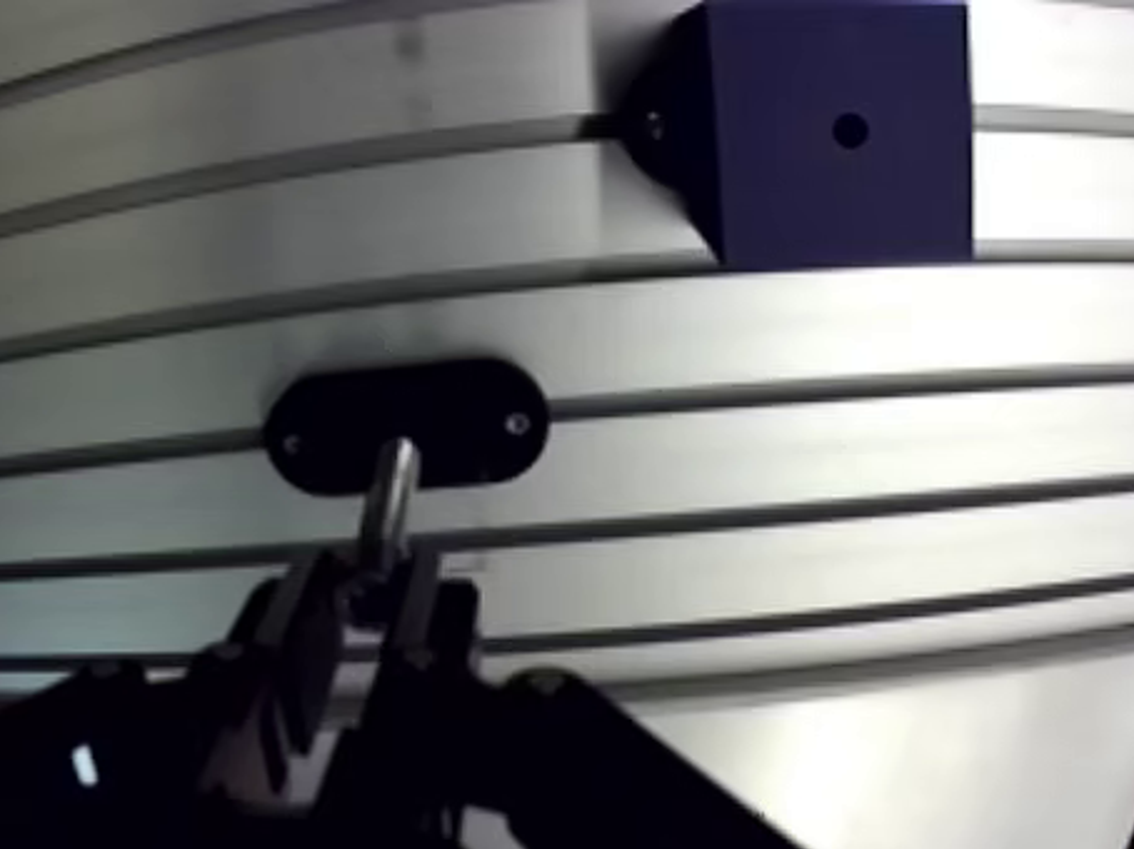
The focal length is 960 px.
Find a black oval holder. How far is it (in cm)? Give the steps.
Location: (460, 405)
Endpoints: (263, 441), (549, 415)
Apparent size = sqrt((549 - 263)^2 + (441 - 415)^2) = 287 px
Actual size ≈ 10.6 cm
Distance from the camera = focal length * actual size / apparent size = 960 * 10.6 / 287 = 35.5 cm
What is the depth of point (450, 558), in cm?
37.4
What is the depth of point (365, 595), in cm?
17.7
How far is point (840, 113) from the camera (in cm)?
23.3
